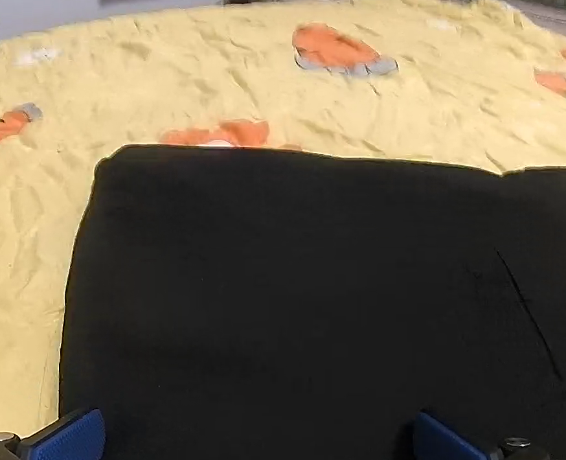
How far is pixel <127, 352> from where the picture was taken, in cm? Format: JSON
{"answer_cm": 16.9}
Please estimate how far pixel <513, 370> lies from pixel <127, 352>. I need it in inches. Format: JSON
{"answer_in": 5.8}
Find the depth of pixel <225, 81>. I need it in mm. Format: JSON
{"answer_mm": 417}
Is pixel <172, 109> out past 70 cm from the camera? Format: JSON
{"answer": false}
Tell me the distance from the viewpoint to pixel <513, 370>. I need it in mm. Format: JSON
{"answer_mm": 166}
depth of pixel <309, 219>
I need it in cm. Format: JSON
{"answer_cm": 22.3}
